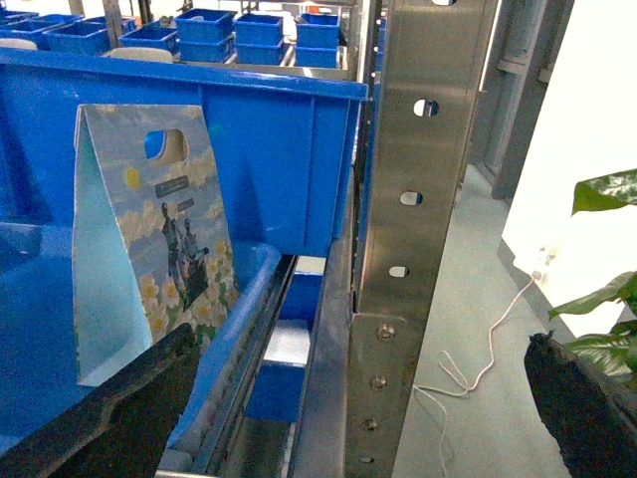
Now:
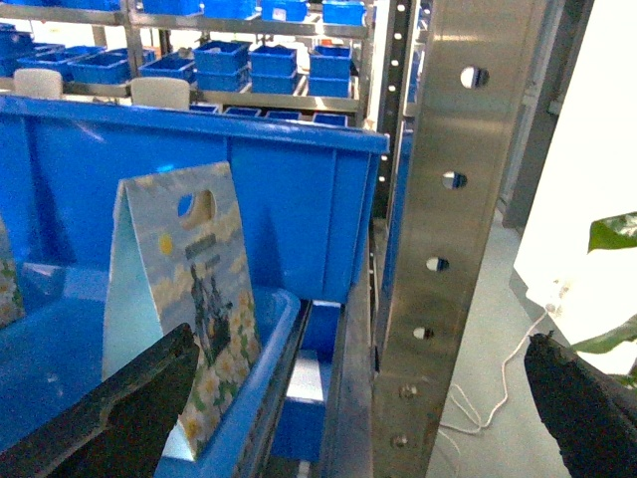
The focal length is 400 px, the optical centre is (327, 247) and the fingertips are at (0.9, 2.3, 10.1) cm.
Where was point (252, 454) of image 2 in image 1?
[231, 394]
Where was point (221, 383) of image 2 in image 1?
[198, 326]
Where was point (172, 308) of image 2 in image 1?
[142, 243]
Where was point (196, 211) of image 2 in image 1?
[167, 153]
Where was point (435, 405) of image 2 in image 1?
[413, 345]
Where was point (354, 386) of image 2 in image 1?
[332, 331]
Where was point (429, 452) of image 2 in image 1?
[407, 394]
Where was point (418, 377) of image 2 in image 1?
[396, 317]
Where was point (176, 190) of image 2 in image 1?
[142, 124]
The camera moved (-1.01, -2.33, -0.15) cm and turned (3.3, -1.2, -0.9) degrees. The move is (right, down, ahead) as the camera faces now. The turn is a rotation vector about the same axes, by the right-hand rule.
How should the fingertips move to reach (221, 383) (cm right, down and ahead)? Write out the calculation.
Same point in image 1: (198, 326)
Lens distortion: small
With the camera's turn undone = (198, 326) rotated by (-3.3, 1.2, 0.9) degrees = (204, 348)
Disparity in y = 348 - 383 = -35 px
Pixels from centre = 348 - 247 = 101 px
Depth = (focal length * move down - pixels from centre * move ahead) / disparity = (400 * (-2.33) - 101 * (-0.15)) / (-35) = (-932 - (-15.15)) / (-35) = -916.85 / (-35) = 26.2 cm
Right of the camera = (x - centre x) * depth / focal length = (221 - 327) * 26.2 / 400 = -6.9 cm
Down from the camera = (y - centre y) * depth / focal length = (383 - 247) * 26.2 / 400 = 8.9 cm
Offset = (right, down, depth) - fingertips = (-6.9, 8.9, 26.2) - (0.9, 2.3, 10.1) = (-7.8, 6.6, 16.1) cm
Would the fingertips close on that exact spot? no
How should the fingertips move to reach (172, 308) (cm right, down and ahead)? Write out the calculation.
Same point in image 1: (142, 243)
Lens distortion: small
With the camera's turn undone = (142, 243) rotated by (-3.3, 1.2, 0.9) degrees = (152, 263)
Disparity in y = 263 - 308 = -45 px
Pixels from centre = 263 - 247 = 16 px
Depth = (focal length * move down - pixels from centre * move ahead) / disparity = (400 * (-2.33) - 16 * (-0.15)) / (-45) = (-932 - (-2.4)) / (-45) = -929.6 / (-45) = 20.7 cm
Right of the camera = (x - centre x) * depth / focal length = (172 - 327) * 20.7 / 400 = -8.0 cm
Down from the camera = (y - centre y) * depth / focal length = (308 - 247) * 20.7 / 400 = 3.2 cm
Offset = (right, down, depth) - fingertips = (-8.0, 3.2, 20.7) - (0.9, 2.3, 10.1) = (-8.9, 0.9, 10.6) cm
Would the fingertips close on that exact spot? no
